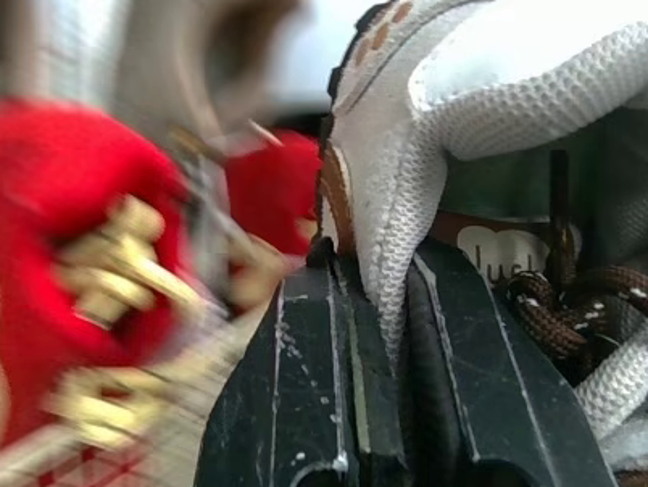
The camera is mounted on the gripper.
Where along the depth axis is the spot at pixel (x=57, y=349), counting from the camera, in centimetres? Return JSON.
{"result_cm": 14.8}
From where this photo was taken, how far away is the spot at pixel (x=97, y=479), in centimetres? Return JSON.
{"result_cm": 17.1}
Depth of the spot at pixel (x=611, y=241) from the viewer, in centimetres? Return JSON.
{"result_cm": 9.0}
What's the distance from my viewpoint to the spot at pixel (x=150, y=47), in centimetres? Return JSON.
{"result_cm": 26.3}
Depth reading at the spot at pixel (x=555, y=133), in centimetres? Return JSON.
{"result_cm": 6.8}
